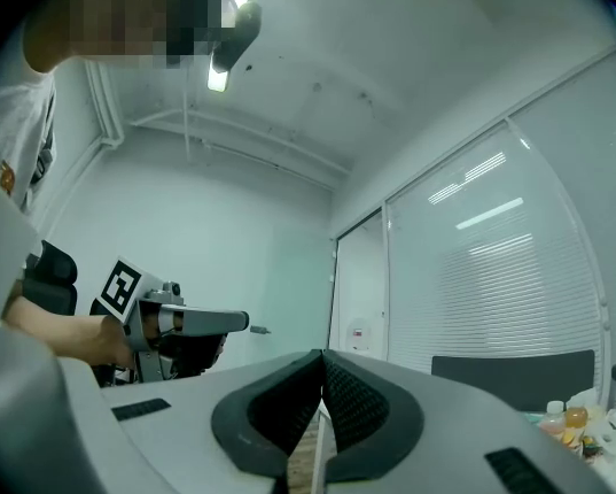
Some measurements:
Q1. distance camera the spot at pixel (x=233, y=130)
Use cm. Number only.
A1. 228.0

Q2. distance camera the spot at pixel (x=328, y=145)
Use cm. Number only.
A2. 250.7

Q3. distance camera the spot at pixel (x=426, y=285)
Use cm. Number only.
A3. 97.4

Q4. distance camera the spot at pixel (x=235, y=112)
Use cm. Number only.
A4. 216.1

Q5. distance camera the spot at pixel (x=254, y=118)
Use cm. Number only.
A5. 227.6

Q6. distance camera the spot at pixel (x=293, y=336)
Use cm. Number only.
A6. 182.1

